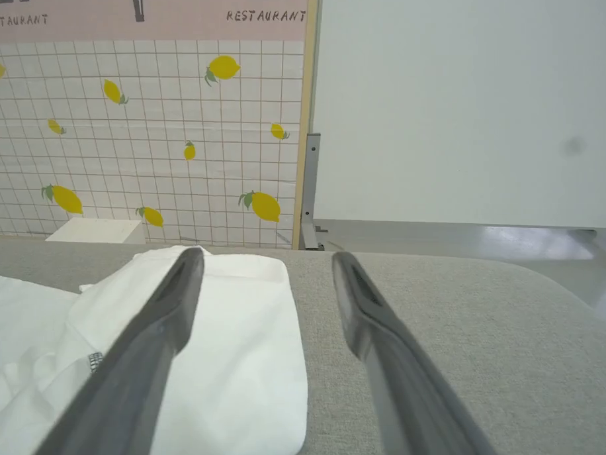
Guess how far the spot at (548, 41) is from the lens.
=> 93.4 centimetres.
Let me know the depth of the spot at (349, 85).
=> 95.7 centimetres.
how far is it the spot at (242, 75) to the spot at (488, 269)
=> 64.3 centimetres.
